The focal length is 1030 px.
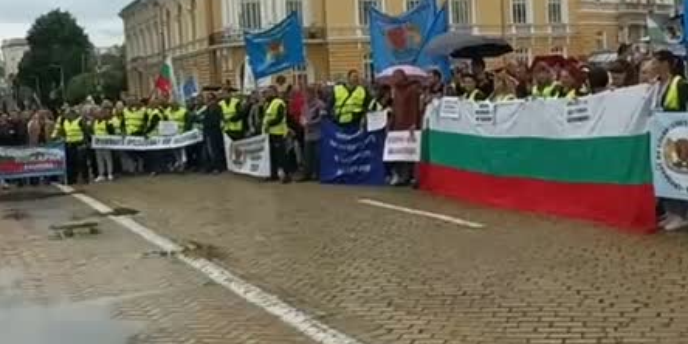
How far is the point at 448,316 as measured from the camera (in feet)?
25.9

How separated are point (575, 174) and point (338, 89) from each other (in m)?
7.10

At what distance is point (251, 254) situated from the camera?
11.5m

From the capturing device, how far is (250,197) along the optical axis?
17513 millimetres

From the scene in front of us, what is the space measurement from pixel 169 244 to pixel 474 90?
542 centimetres

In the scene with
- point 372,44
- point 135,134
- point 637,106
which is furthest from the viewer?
point 135,134

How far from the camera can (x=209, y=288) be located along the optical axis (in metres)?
9.66

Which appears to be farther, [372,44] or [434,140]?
[372,44]

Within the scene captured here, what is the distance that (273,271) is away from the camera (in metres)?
10.3

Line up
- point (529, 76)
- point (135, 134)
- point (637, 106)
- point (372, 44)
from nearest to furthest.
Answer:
point (637, 106), point (529, 76), point (372, 44), point (135, 134)

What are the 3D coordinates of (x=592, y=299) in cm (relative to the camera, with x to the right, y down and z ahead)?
(196, 101, 810)

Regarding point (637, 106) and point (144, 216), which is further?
point (144, 216)

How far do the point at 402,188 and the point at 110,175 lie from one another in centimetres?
939

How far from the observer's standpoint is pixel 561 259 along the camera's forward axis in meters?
9.86

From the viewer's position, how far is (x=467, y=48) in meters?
19.1

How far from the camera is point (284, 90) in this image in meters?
20.8

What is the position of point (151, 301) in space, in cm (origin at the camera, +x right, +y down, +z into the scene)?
(-173, 116, 931)

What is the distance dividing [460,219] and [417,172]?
389cm

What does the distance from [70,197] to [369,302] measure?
12.5 m

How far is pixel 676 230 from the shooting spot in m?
10.9

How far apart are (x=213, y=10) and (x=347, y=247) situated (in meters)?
68.4

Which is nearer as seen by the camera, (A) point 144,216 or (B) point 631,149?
(B) point 631,149

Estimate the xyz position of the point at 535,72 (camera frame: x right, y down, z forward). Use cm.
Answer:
(267, -139, 1426)
